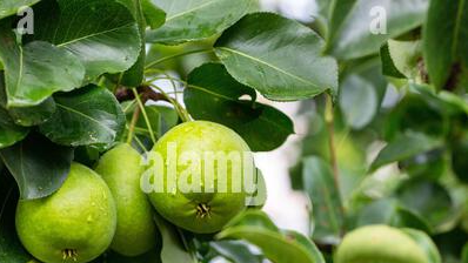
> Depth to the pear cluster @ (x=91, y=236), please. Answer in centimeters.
Roughly 67 centimeters.
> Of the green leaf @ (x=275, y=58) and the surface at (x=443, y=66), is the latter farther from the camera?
no
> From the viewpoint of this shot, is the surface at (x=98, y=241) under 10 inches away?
no
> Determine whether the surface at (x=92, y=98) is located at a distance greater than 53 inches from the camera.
no
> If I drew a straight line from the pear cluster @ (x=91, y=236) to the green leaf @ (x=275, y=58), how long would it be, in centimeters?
Roughly 15 centimeters.
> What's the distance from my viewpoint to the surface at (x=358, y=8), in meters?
0.56 meters.
